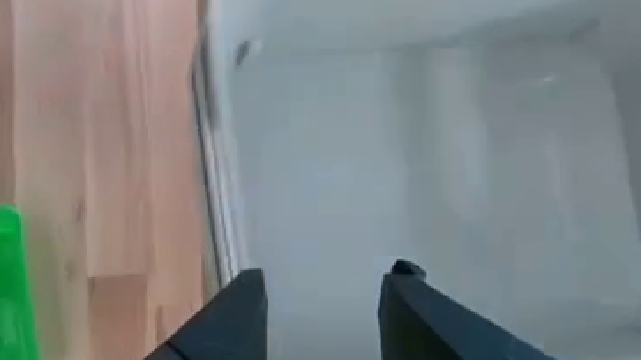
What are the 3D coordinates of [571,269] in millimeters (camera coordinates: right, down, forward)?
(106, 38, 253)

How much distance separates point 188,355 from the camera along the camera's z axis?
0.069 meters

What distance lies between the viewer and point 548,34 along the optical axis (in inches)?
9.89

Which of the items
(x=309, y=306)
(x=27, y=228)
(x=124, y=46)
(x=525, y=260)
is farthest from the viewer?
(x=124, y=46)

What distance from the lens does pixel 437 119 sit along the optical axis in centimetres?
24.2

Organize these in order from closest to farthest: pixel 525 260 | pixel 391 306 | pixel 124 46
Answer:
pixel 391 306
pixel 525 260
pixel 124 46

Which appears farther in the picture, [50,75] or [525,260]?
[50,75]

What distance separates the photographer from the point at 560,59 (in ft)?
0.850

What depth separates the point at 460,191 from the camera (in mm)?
243

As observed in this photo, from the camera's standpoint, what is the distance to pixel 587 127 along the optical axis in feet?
0.855

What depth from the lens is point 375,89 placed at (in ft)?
0.767

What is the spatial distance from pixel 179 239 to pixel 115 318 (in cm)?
6.7

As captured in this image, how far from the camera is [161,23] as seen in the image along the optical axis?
0.403 metres

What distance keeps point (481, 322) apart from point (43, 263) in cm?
34.5

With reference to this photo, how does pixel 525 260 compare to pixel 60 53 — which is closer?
pixel 525 260

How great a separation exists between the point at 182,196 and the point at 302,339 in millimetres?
205

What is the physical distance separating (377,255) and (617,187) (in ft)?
0.374

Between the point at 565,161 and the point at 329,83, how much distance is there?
0.110m

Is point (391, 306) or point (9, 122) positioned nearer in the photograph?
point (391, 306)

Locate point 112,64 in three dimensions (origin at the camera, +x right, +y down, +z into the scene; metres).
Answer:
(-0.145, -0.080, 0.388)

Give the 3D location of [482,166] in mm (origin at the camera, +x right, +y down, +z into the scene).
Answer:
(67, -5, 247)

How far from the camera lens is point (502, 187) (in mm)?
248

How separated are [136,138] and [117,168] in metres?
0.025
